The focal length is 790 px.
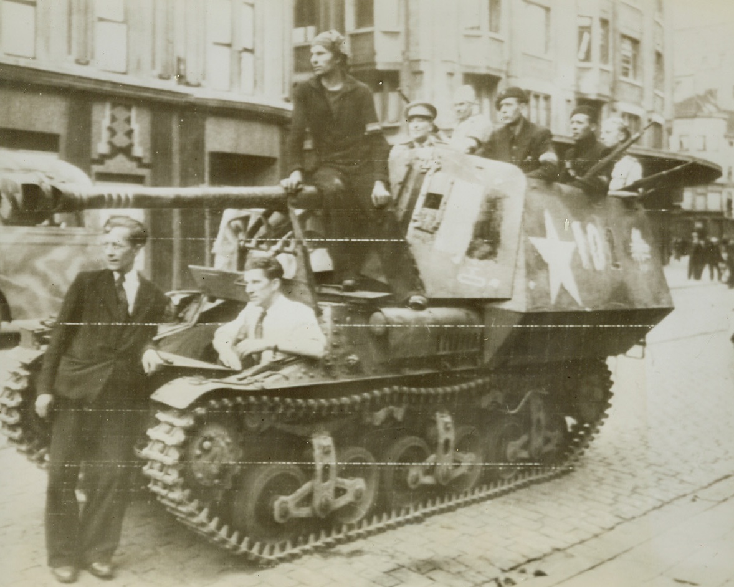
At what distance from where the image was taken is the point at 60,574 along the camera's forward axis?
4367 mm

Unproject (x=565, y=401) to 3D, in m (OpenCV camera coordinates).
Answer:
(1.71, 0.93, 6.79)

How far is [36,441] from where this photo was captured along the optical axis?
5.32 m

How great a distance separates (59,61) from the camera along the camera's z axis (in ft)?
15.0

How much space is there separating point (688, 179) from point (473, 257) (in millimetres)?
1770

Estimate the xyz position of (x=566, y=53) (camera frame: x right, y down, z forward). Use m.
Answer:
(1.40, -1.69, 5.55)

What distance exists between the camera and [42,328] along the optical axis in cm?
512

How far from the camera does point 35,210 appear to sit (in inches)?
167

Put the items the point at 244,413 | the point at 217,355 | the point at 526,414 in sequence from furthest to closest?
the point at 526,414 > the point at 217,355 > the point at 244,413

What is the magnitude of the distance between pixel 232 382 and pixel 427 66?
8.19ft

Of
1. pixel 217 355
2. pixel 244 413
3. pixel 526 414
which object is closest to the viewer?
pixel 244 413

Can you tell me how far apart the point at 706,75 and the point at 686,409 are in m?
2.96

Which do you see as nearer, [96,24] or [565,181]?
[96,24]

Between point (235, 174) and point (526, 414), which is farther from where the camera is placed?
point (526, 414)

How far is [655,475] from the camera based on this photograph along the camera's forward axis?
20.6 ft

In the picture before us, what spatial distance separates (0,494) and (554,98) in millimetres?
4772

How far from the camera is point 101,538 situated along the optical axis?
14.8ft

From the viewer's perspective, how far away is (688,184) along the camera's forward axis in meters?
5.89

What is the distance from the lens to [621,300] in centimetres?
626

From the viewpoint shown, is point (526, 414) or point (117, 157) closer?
point (117, 157)

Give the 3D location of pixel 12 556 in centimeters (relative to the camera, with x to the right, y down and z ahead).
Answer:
(-207, 153, 459)

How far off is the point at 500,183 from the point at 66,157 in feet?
9.47

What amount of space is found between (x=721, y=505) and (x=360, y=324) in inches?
117
